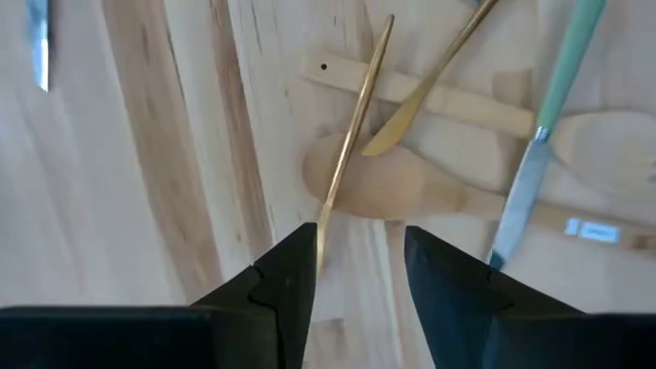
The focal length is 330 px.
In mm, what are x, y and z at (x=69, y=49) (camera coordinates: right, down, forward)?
(-188, -99, 236)

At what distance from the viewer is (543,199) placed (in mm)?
257

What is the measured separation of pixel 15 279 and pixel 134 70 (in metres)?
0.192

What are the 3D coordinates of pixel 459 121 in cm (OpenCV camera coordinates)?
(9.7, -4.9, 24.8)

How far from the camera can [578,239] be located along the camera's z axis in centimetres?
26.3

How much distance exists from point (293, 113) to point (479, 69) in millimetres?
141

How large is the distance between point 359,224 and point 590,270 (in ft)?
0.643

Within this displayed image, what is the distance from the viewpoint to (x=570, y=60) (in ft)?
0.751

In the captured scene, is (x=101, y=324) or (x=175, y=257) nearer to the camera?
(x=101, y=324)

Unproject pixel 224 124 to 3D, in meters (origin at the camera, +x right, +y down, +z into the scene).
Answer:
(-0.078, -0.047, 0.247)

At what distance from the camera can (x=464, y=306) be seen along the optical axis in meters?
0.068

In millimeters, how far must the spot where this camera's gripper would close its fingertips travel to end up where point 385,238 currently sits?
157

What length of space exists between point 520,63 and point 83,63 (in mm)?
320

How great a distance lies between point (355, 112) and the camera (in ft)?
0.808

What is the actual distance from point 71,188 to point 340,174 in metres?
0.206

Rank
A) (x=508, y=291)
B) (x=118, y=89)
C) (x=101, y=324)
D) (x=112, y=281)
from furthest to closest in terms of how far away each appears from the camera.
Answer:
1. (x=112, y=281)
2. (x=118, y=89)
3. (x=508, y=291)
4. (x=101, y=324)

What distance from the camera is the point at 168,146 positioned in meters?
0.248

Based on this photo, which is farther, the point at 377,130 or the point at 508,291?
the point at 377,130

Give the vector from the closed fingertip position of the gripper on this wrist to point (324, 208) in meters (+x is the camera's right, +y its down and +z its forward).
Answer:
(-0.015, -0.003, 0.144)

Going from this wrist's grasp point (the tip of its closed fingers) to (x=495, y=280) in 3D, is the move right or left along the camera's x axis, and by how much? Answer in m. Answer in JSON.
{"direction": "right", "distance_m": 0.024}

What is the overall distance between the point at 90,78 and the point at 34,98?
45mm

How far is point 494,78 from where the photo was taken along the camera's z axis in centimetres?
24.5

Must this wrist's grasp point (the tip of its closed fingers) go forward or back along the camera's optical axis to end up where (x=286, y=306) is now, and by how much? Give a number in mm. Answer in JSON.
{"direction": "back", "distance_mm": 45}

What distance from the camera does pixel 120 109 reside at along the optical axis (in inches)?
9.58

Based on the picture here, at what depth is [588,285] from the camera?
272 millimetres

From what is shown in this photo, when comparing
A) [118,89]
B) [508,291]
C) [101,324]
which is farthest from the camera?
[118,89]
